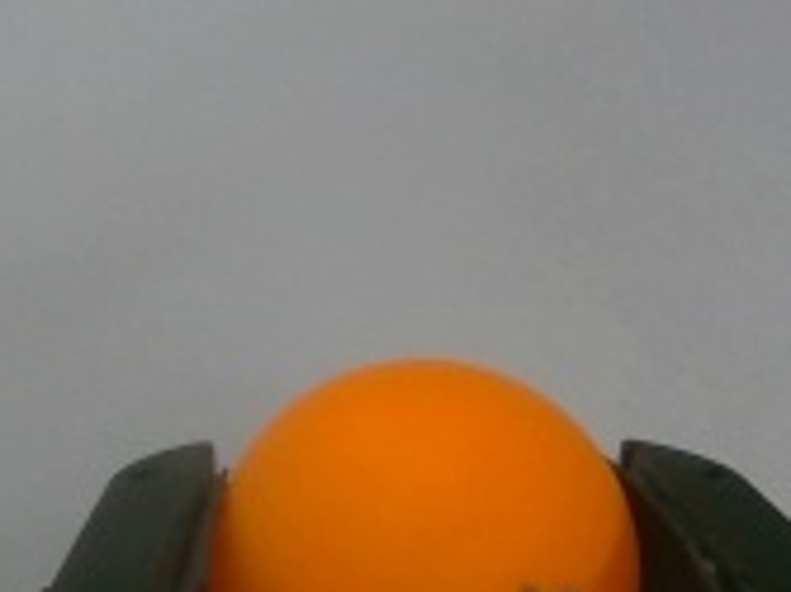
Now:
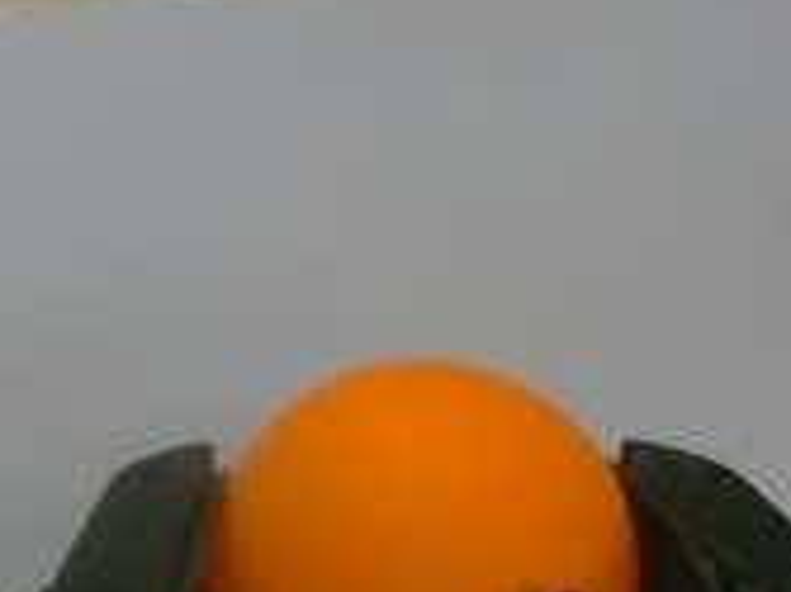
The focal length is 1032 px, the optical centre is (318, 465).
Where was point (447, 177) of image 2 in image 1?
[5, 77]
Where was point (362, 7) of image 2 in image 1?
out of view
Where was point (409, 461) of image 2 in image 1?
moved
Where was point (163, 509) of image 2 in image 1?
on the gripper
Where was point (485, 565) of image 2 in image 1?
moved
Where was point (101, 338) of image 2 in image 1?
out of view
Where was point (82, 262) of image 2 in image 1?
out of view
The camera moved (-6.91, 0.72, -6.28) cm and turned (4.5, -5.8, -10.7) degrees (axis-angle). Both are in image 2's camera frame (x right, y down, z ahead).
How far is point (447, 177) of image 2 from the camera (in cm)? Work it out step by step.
Match in image 1: (5, 77)
Lens distortion: small
With the camera's turn undone = (5, 77) rotated by (-4.5, 5.8, 10.7) degrees = (188, 135)
Shift in x = 188 - 447 = -259 px
Pixels from centre = 188 - 318 = -130 px
Depth = (focal length × move right - pixels from centre × move ahead) / shift = (1032 × (-6.91) - (-130) × (-6.28)) / (-259) = (-7131.12 - 816.4) / (-259) = -7947.52 / (-259) = 30.7 cm
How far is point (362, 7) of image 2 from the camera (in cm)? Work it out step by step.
Match in image 1: out of view, so can't triangulate
Depth ≈ 35.3 cm
